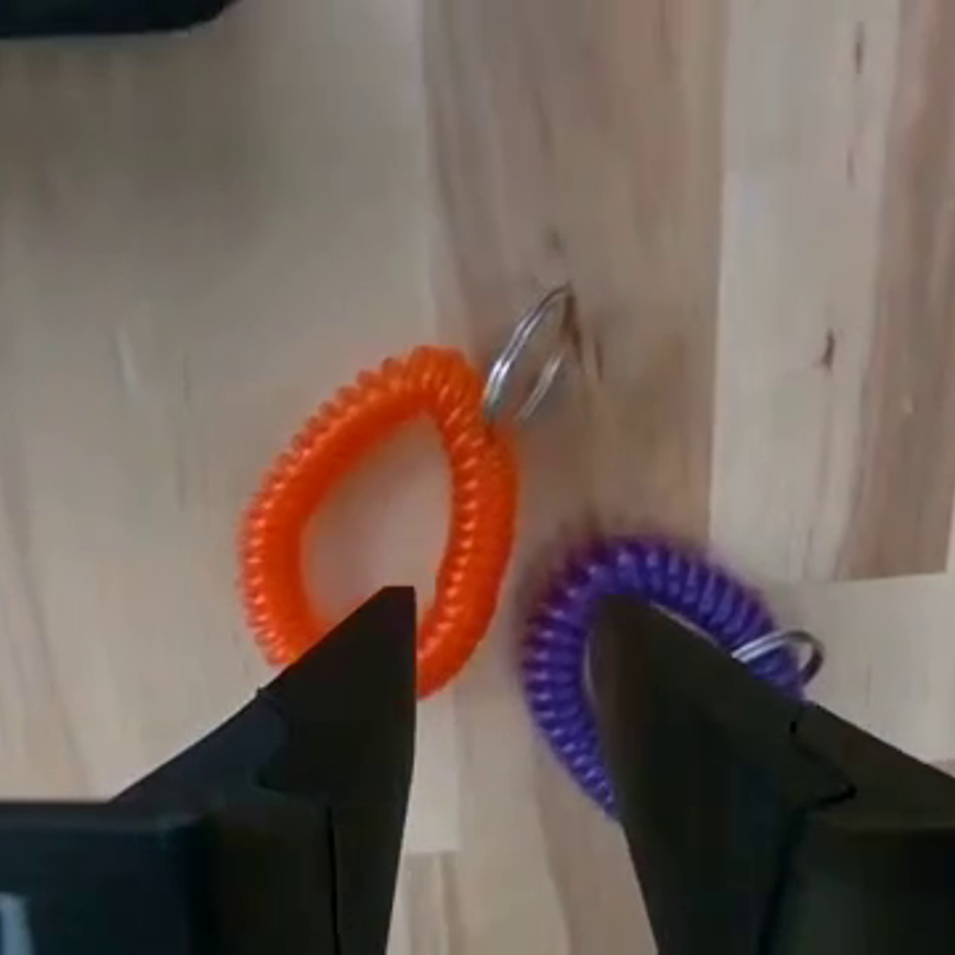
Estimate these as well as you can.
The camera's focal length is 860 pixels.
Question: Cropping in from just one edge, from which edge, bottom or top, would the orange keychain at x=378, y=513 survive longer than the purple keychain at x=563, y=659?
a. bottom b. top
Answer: a

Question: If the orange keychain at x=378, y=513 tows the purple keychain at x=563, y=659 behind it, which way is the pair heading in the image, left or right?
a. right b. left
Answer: b

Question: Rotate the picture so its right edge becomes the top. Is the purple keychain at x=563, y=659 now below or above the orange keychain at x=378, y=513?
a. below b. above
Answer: b

